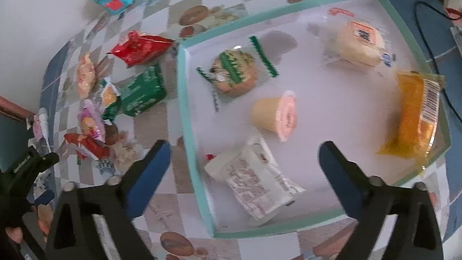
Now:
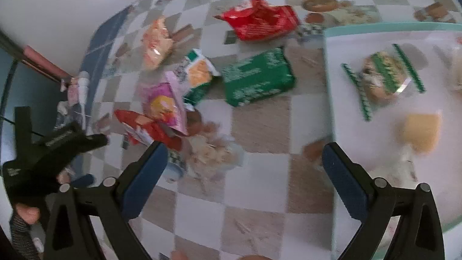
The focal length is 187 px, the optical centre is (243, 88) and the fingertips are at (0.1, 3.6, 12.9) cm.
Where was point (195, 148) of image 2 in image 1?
[117, 153]
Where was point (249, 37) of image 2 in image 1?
[133, 62]
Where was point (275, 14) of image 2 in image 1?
[138, 43]
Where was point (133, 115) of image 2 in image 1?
[76, 136]
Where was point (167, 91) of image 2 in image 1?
[88, 114]
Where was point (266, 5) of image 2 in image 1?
[137, 36]
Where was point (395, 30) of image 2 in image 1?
[252, 23]
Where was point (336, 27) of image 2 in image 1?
[191, 38]
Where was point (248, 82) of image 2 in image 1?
[134, 97]
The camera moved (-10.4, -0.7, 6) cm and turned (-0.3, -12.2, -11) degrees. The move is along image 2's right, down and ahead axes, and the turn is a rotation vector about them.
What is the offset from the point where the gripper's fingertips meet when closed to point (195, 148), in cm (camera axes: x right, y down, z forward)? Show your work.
Match in image 1: (117, 153)
Lens distortion: too large to triangulate
Estimated depth ≈ 21.2 cm
Right of the camera ≈ -5.8 cm
Down from the camera ≈ 7.3 cm
From the fingertips = (right, down, depth) − fingertips = (-5.8, 7.3, 21.2) − (0.1, 3.6, 12.9) = (-5.9, 3.7, 8.3) cm
Between the fingers? no
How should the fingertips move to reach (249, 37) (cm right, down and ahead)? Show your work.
Match in image 1: (133, 62)
Lens distortion: too large to triangulate
Estimated depth ≈ 20.4 cm
Right of the camera = (x − centre x) × depth / focal length = (249 − 243) × 20.4 / 187 = 0.7 cm
Down from the camera = (y − centre y) × depth / focal length = (37 − 88) × 20.4 / 187 = -5.6 cm
From the fingertips = (right, down, depth) − fingertips = (0.7, -5.6, 20.4) − (0.1, 3.6, 12.9) = (0.6, -9.2, 7.5) cm
Between the fingers? no
